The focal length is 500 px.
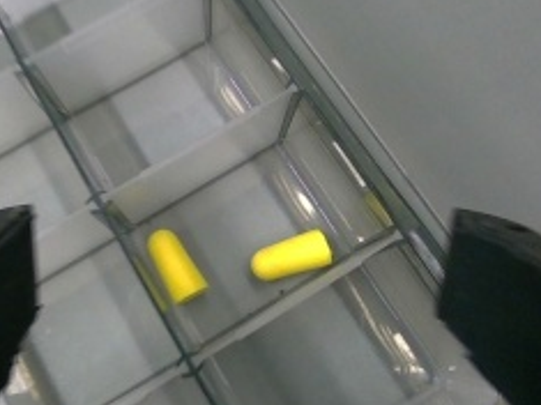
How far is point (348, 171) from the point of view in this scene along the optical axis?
0.175 meters

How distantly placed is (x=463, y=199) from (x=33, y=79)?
142 millimetres

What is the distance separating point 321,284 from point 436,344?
0.170 feet

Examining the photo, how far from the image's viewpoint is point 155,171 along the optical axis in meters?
0.132

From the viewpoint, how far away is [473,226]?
0.089 meters

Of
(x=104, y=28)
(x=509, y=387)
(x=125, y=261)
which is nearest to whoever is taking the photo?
(x=509, y=387)

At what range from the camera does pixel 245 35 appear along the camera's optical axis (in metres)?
0.186

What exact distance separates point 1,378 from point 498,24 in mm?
197

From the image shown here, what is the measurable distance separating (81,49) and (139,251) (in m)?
0.067

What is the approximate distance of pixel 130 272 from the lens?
16.3 centimetres

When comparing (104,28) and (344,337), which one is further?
(344,337)

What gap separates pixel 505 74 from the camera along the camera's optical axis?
0.191 metres

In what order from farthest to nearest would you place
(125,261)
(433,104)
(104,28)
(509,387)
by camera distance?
(433,104) > (125,261) > (104,28) > (509,387)

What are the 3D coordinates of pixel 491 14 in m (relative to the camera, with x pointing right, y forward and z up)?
(0.079, 0.196, 0.069)

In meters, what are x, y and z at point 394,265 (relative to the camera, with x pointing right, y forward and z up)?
(0.040, 0.173, -0.021)

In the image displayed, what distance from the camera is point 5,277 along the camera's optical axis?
7.3 cm

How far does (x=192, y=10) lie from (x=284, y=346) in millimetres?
114

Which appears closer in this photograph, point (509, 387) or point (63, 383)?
point (509, 387)

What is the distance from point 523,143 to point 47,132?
0.166 metres

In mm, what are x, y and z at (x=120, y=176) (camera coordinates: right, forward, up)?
(-53, 171, 9)

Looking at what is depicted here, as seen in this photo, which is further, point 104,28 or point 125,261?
point 125,261

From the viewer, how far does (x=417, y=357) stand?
0.168m

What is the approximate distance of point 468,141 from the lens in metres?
0.183
